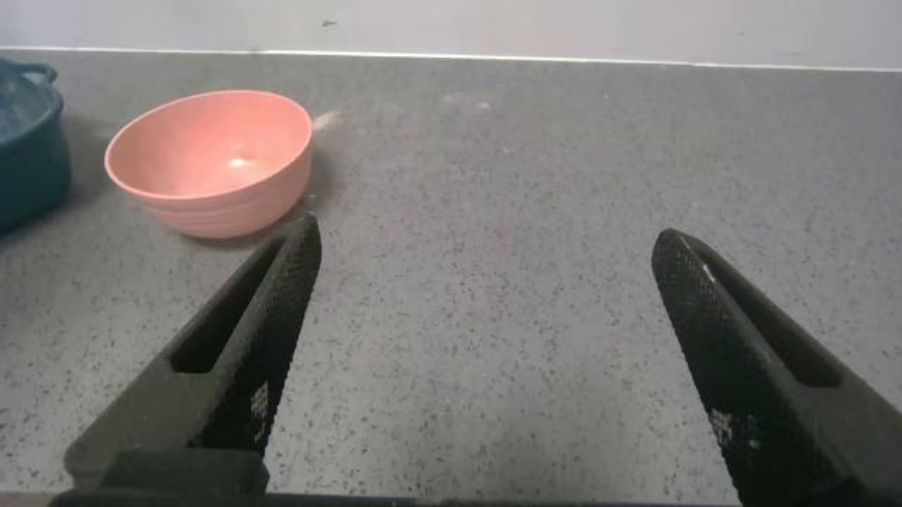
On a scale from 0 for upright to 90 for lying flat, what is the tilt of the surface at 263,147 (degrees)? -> 35
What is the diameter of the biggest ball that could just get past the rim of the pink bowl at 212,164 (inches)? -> 5.3
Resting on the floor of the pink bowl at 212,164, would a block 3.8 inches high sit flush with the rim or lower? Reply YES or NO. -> NO
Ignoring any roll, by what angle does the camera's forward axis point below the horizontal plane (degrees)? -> 46
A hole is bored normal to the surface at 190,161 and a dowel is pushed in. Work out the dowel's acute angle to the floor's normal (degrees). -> 54
